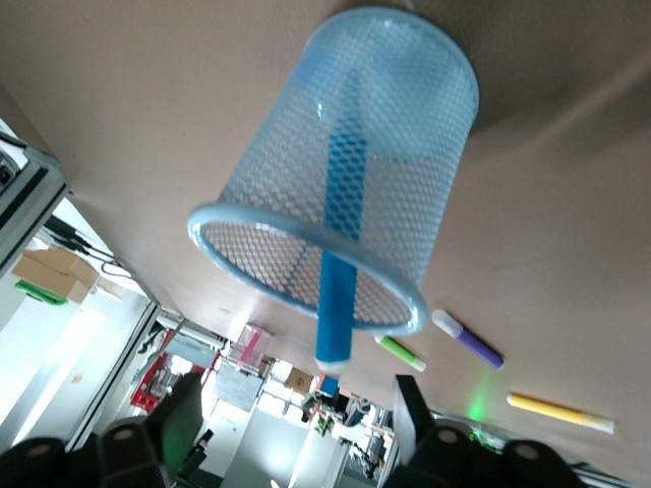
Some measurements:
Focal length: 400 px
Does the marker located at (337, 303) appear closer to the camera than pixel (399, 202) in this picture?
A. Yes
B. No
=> B.
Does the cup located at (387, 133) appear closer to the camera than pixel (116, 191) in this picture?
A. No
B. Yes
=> B.
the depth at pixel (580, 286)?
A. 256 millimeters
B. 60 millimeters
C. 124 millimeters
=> A.
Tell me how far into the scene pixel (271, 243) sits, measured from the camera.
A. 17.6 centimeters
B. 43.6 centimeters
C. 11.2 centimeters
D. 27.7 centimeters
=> A.
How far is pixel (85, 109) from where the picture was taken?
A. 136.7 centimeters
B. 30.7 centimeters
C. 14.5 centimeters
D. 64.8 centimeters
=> B.
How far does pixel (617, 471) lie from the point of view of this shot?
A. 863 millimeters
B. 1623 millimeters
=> A.
